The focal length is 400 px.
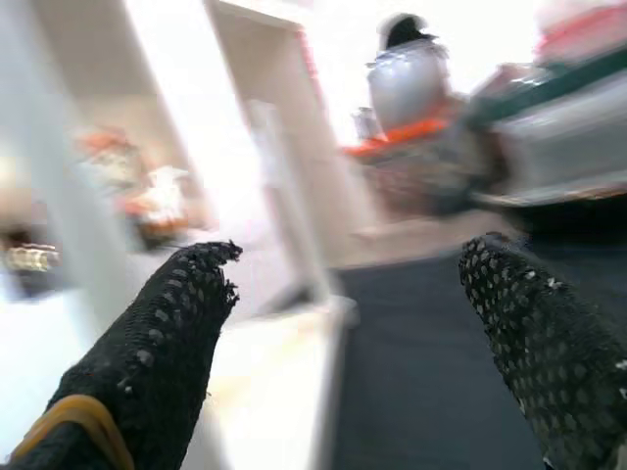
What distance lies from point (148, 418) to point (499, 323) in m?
0.068

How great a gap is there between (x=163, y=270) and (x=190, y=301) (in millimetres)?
11

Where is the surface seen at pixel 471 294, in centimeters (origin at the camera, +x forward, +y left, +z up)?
(9.4, -3.7, -1.5)

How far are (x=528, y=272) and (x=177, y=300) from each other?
0.066 metres

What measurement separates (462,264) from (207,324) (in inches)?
2.47

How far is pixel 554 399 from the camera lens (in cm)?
6.5

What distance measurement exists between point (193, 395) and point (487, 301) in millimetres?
63

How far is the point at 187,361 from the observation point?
69 mm

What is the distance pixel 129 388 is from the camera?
5.6 cm

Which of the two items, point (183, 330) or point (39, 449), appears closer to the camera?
point (39, 449)

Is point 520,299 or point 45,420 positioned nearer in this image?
point 45,420

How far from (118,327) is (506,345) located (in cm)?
7.2

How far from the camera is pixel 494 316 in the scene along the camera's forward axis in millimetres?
84

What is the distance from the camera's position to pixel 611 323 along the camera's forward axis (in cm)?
6.3

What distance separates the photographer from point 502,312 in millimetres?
81

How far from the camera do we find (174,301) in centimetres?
7.1

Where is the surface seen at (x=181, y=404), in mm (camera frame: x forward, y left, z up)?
(67, 23, -30)

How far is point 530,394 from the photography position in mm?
72

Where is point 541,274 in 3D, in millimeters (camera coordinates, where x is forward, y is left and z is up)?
(75, -43, -8)

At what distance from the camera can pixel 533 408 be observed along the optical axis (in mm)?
71
